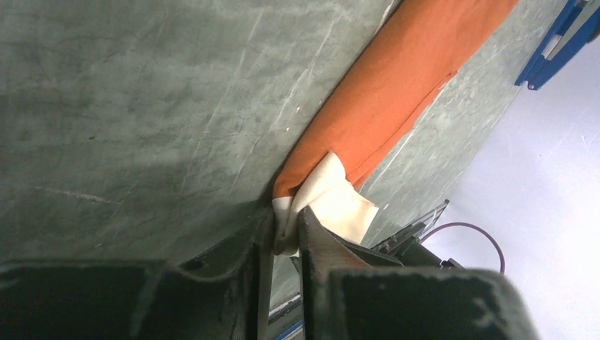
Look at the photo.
How much farther off is the point at (252, 202) than the point at (227, 317)? Answer: 0.068 m
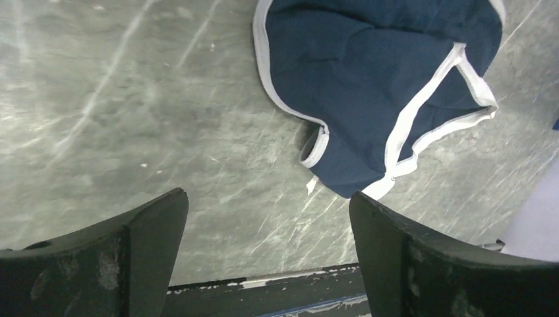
How much farther off is the point at (205, 207) than the point at (292, 24)? Answer: 0.054 m
